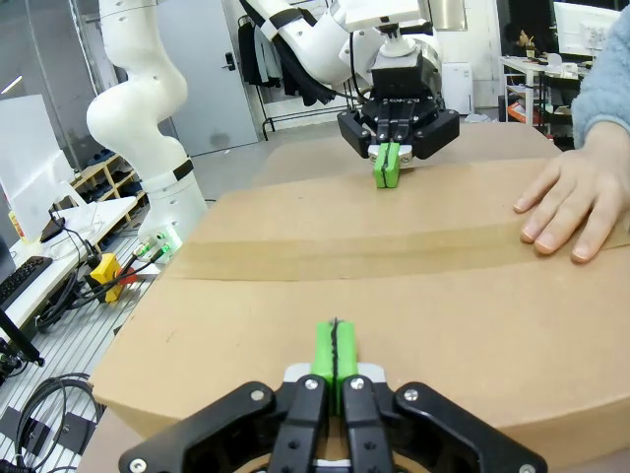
| point-to-point distance the box @ (375, 297)–point (383, 341) (centimetres) | 3 |
| distance from camera to the box @ (375, 297) (centimetres) | 19 |
| viewer distance to point (561, 187) (centimetres) | 20 |
| sensor-to-point (48, 351) distance (centimetres) | 57 |
| point (223, 62) compared to point (383, 341), nearer | point (383, 341) |
| distance from camera to point (561, 128) (centimetres) | 218 |
| point (598, 278) depth (from camera) (centimetres) | 15 |
| depth to point (509, 276) (centimetres) | 18 |
